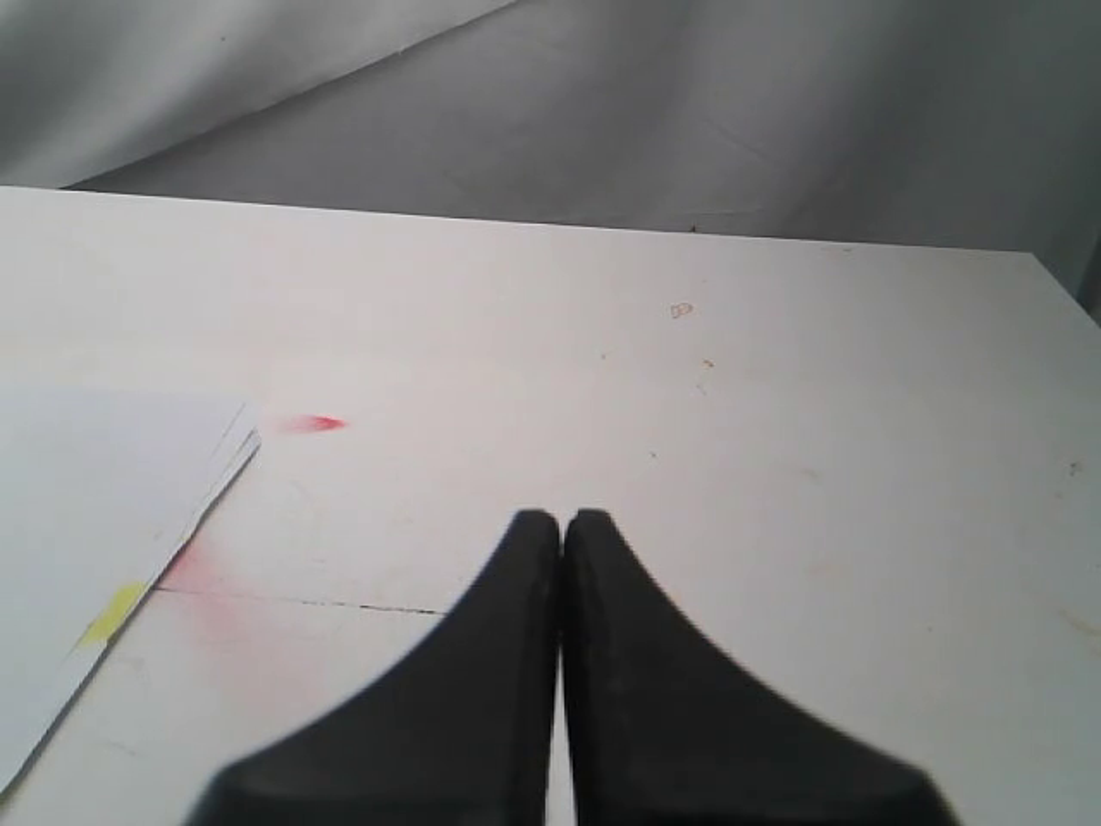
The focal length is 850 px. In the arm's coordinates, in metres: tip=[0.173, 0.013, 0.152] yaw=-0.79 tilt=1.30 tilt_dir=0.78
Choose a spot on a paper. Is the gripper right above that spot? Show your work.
Paper: at (112, 477)
Where the gripper would land: below the image
Error right in the image ≈ -0.195 m
Error up in the image ≈ 0.217 m
Image right, in the arm's axes = (cos(yaw), sin(yaw)) = (cos(-0.79), sin(-0.79)) = (0.704, -0.710)
Image up, in the arm's axes = (-sin(yaw), cos(yaw)) = (0.710, 0.704)
Move = error right × image right + error up × image up = -0.195 × (0.704, -0.710) + 0.217 × (0.710, 0.704) = (0.017, 0.291) m
New position = tip + move = (0.173, 0.013) + (0.017, 0.291) = (0.190, 0.304) m
Distance to move = √(0.017² + 0.291²) = 0.291 m
Lined up (within 0.02 m)? 0.291 ≥ 0.02, so no
